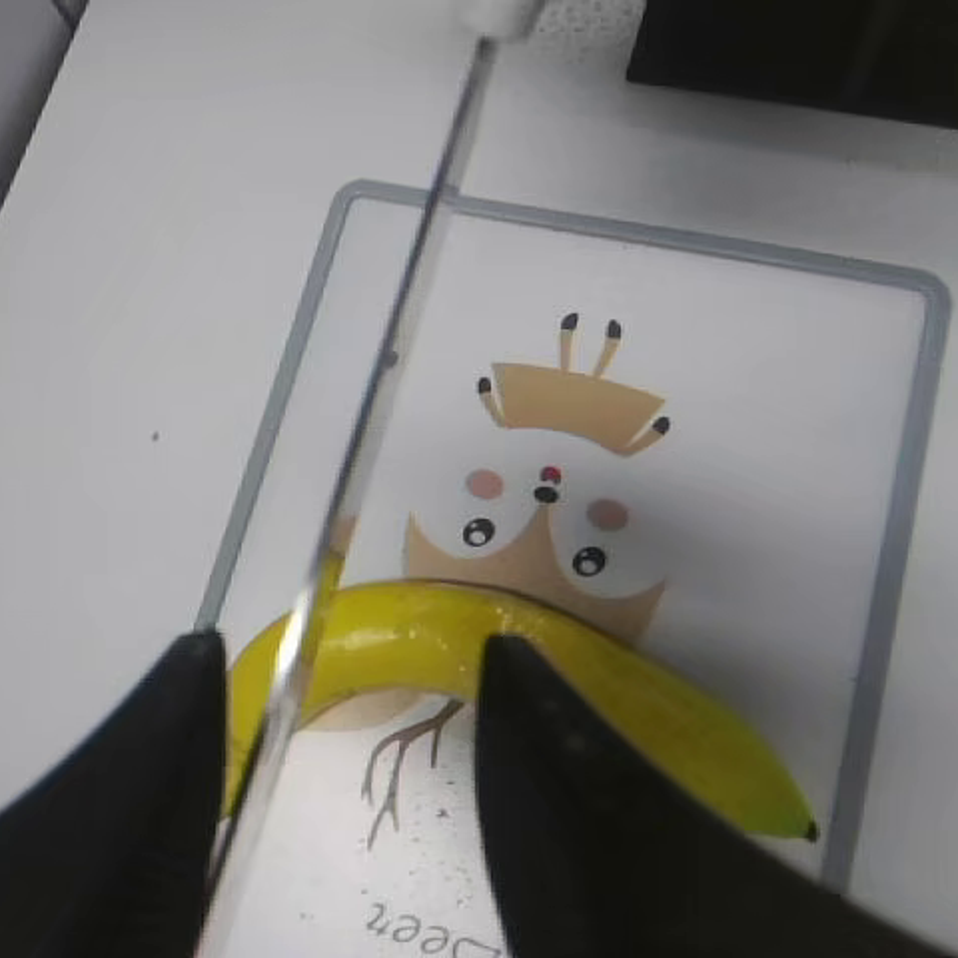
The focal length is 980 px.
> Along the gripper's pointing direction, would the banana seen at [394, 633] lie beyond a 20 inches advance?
Nope
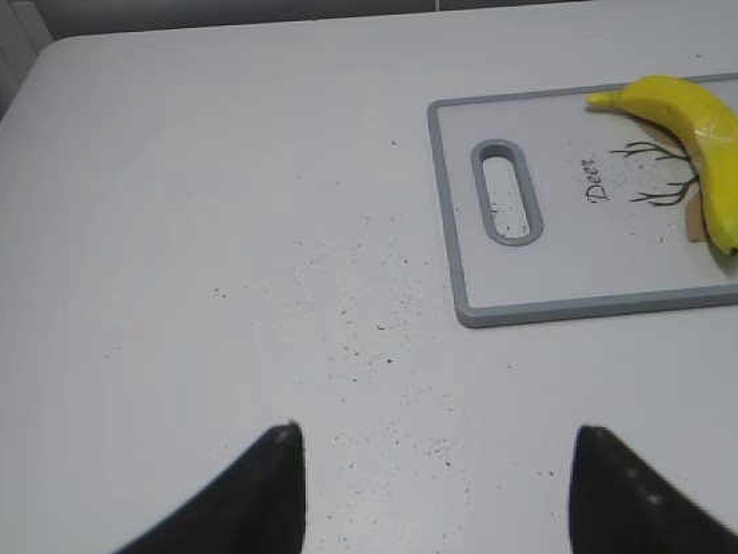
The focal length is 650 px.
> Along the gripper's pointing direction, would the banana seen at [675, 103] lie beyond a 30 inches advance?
Nope
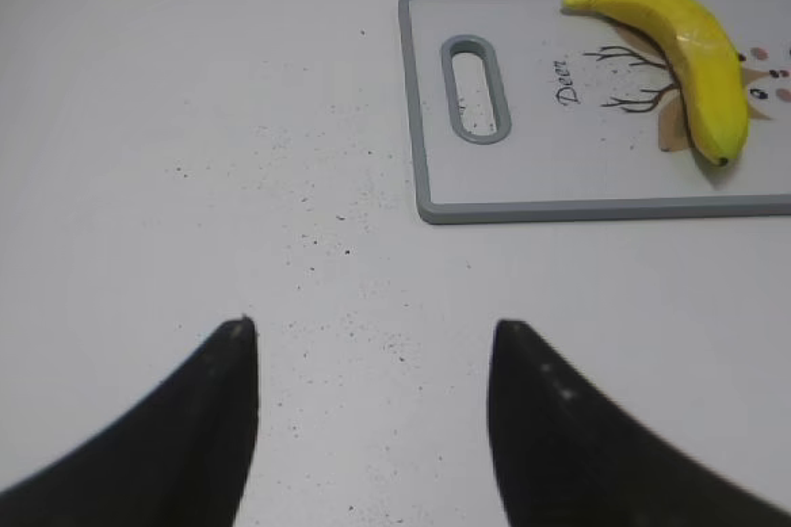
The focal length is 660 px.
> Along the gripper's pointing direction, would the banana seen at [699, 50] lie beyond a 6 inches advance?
Yep
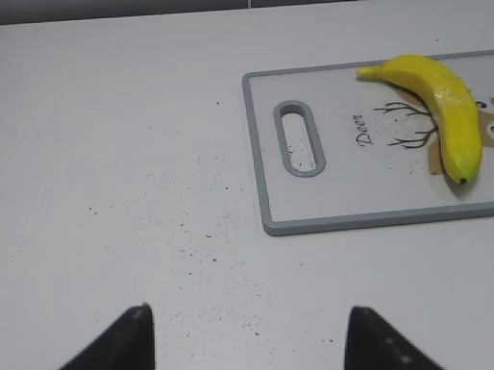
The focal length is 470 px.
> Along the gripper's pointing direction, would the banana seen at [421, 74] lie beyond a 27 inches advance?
Nope
